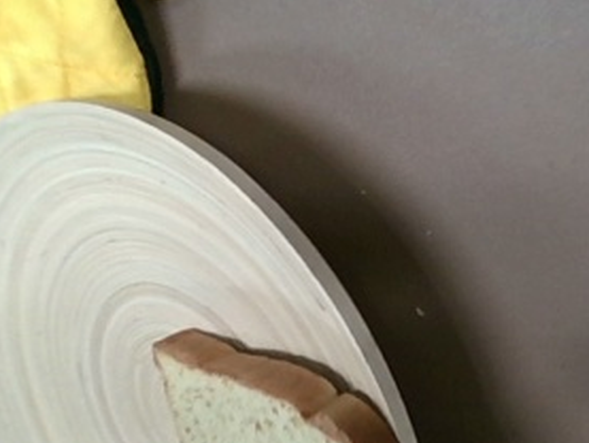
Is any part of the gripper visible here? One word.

No

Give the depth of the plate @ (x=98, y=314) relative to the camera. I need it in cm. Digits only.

41.7

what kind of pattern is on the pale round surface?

Concentric rings

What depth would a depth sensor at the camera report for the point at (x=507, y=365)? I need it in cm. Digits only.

27.8

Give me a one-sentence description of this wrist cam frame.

A slice of bread sits on a pale round plate or board with ring markings, next to a yellow quilted item with black trim on a grayish-brown surface.

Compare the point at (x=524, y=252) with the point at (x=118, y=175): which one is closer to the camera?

point at (x=524, y=252)

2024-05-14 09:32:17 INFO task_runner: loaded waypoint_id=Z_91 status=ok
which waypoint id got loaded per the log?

Z_91

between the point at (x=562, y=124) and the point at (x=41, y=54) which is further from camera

point at (x=41, y=54)

